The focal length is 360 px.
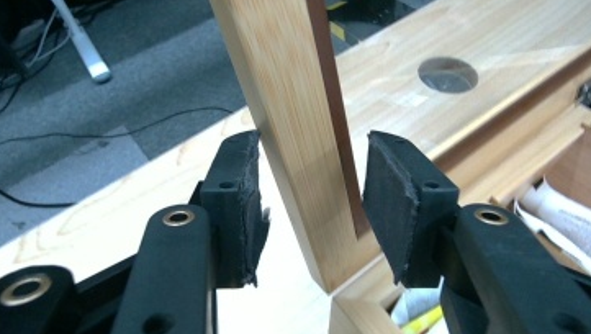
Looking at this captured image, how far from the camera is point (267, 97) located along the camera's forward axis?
0.273ft

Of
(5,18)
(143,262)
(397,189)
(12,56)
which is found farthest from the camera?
(5,18)

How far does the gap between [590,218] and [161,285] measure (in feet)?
0.641

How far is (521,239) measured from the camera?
0.218 feet

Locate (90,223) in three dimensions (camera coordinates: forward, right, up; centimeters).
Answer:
(24.0, -14.1, -3.9)

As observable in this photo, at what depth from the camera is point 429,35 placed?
0.350 metres

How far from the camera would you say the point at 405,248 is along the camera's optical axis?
0.275ft

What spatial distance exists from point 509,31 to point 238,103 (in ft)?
3.338

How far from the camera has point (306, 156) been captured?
9.7 centimetres

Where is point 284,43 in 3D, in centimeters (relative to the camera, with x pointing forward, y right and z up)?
(8.0, -0.3, 2.8)

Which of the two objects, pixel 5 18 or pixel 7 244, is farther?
pixel 5 18

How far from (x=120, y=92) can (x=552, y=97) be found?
143.6cm

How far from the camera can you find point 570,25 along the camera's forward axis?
1.135ft

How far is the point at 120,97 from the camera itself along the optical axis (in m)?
1.324

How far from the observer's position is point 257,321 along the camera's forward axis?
0.197 m

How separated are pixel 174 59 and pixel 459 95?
4.480 ft

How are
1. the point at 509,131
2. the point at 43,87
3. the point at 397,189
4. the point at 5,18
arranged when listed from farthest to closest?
the point at 5,18 > the point at 43,87 > the point at 509,131 > the point at 397,189

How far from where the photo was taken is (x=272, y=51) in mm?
80

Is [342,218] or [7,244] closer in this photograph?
[342,218]

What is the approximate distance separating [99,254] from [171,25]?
5.265 feet

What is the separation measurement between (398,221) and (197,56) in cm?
150.1

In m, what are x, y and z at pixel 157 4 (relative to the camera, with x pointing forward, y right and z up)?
(1.718, -0.672, 0.794)
